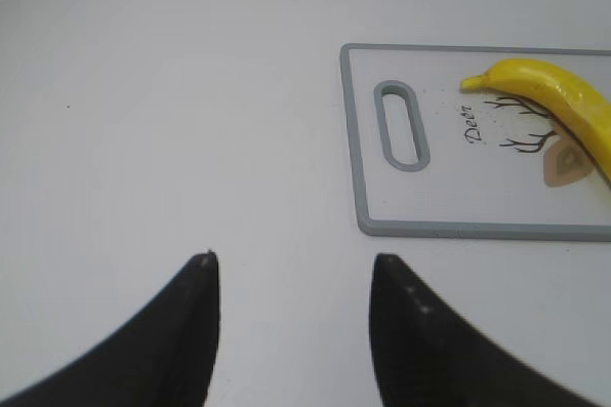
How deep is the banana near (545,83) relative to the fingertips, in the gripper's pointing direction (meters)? 0.349 meters
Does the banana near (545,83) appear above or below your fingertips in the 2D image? above
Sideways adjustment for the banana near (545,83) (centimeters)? right: 22.9 centimeters
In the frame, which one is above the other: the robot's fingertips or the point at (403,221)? the point at (403,221)
